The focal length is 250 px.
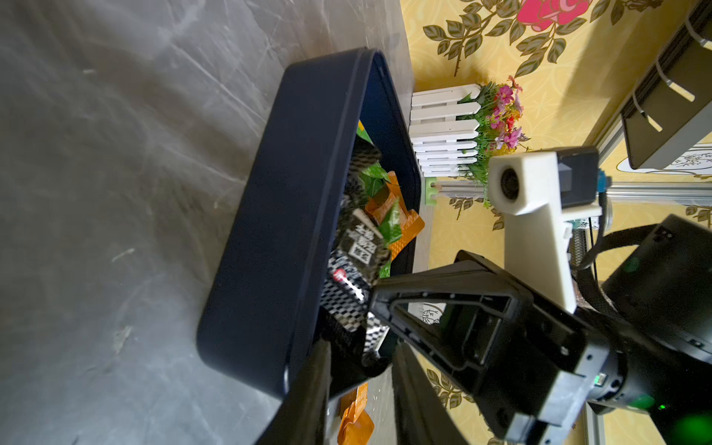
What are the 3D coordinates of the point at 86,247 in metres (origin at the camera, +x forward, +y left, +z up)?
(0.082, 0.089, -0.010)

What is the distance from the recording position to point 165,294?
10.4 centimetres

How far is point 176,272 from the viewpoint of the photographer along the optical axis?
10.8cm

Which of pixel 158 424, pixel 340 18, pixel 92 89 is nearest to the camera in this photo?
pixel 92 89

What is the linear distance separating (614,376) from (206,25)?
286mm

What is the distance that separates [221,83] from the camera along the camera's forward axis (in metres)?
0.122

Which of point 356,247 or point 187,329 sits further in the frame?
point 356,247

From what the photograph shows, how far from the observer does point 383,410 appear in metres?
0.414

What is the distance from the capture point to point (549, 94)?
514 millimetres

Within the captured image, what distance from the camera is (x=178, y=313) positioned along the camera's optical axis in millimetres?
109

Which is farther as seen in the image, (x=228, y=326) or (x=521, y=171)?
(x=521, y=171)

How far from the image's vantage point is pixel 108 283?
8.7 cm

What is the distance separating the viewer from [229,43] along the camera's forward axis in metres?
0.125

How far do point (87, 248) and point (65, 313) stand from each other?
0.020 m

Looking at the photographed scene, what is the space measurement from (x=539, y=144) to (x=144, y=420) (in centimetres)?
81.7

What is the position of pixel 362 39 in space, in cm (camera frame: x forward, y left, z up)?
(26.7, -0.5, 17.7)

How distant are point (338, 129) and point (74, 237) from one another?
108 mm

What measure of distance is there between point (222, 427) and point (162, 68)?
0.165m

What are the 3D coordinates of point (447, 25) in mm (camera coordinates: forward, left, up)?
(432, -156, 311)

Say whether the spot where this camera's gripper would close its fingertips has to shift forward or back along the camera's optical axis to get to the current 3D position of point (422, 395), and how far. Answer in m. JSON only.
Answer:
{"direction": "back", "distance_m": 0.029}

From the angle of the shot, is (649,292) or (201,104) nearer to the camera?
(201,104)

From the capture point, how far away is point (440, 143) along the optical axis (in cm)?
48.1

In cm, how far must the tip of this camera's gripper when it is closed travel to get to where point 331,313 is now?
6.7

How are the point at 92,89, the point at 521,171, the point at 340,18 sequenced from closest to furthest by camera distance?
the point at 92,89 < the point at 521,171 < the point at 340,18

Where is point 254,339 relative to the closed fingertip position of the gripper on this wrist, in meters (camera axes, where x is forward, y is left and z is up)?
(0.012, 0.045, 0.001)

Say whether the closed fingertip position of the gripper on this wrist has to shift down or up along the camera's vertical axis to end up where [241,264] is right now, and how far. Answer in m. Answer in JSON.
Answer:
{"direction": "up", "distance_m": 0.028}

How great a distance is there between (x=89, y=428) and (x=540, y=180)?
0.221 metres
